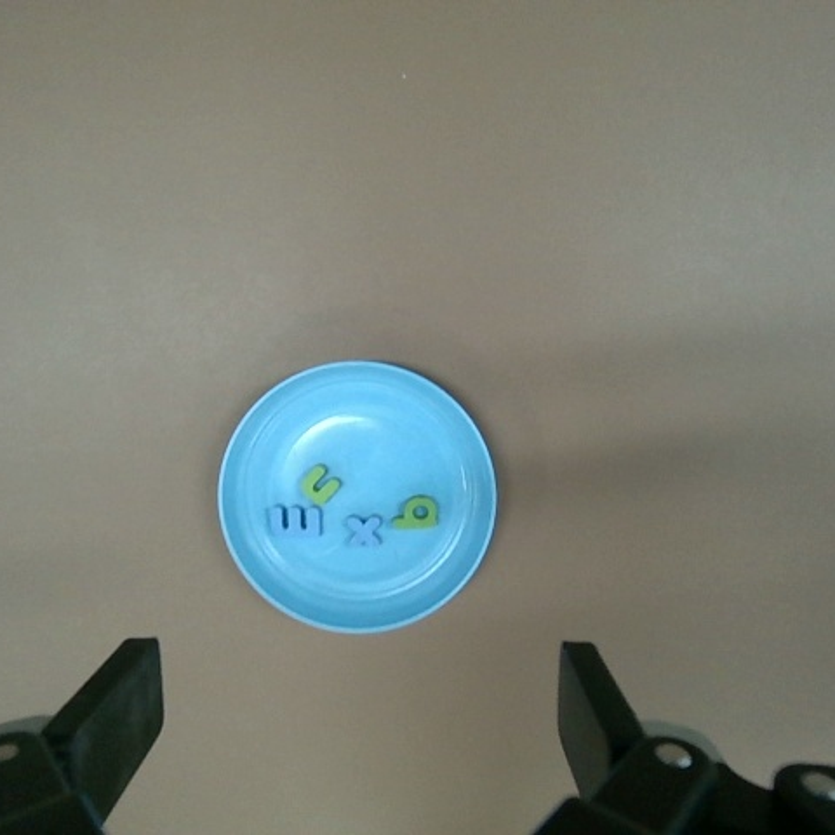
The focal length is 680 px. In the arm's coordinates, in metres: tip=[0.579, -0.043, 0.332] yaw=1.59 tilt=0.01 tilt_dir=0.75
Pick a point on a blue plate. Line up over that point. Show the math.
Blue plate: at (357, 498)
Where the gripper would land: (386, 465)
Offset right in the picture ≈ -0.022 m
Offset up in the picture ≈ -0.025 m
Picture right, in the arm's axes = (cos(yaw), sin(yaw)) = (cos(1.59), sin(1.59)) = (-0.019, 1.000)
Picture up, in the arm's axes = (-sin(yaw), cos(yaw)) = (-1.000, -0.019)
Move = offset right × picture right + offset up × picture up = -0.022 × (-0.019, 1.000) + (-0.025) × (-1.000, -0.019) = (0.025, -0.022) m
Goal = tip + move = (0.579, -0.043) + (0.025, -0.022) = (0.604, -0.065) m
Distance to move = √(0.025² + (-0.022)²) = 0.033 m
Lined up before the move (within 0.02 m)? 0.033 ≥ 0.02, so no
